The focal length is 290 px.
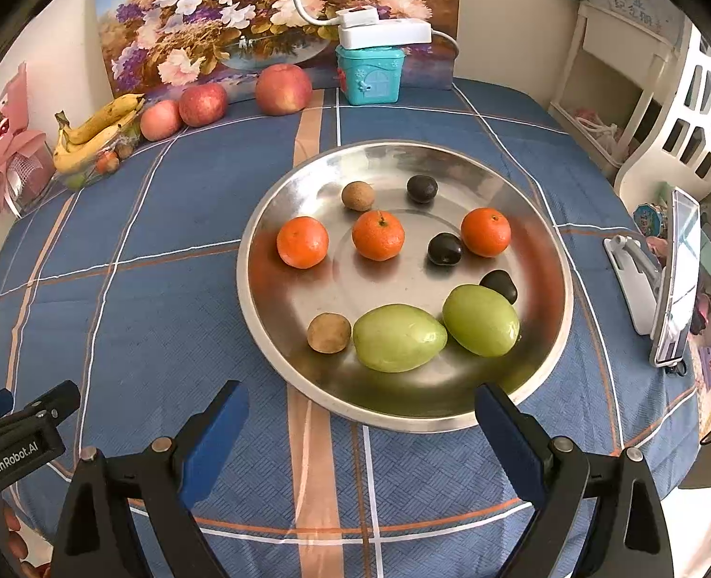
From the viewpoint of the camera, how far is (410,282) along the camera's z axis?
8.01 inches

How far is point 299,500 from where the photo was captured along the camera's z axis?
133 mm

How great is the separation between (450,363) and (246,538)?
0.564ft

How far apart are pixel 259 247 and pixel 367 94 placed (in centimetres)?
28.1

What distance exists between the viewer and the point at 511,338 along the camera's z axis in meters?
0.148

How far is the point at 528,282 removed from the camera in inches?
7.60

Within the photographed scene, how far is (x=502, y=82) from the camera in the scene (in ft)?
1.363

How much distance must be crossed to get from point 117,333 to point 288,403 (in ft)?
0.549

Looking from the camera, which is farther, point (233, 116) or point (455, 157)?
point (233, 116)

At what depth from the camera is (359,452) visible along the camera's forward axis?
148mm

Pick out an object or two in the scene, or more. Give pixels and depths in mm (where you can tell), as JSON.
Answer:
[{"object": "metal tray", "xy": [558, 281], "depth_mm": 170}, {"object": "painting", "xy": [219, 30]}]

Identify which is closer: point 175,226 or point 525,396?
point 525,396

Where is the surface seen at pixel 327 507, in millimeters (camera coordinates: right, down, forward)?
(-16, 123, 131)

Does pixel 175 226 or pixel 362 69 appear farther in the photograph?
pixel 362 69

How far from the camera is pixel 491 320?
0.497 feet

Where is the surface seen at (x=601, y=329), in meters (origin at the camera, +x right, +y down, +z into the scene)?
(0.207, 0.031, 0.178)

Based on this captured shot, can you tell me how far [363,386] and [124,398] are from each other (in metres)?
0.184

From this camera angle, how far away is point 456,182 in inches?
9.38
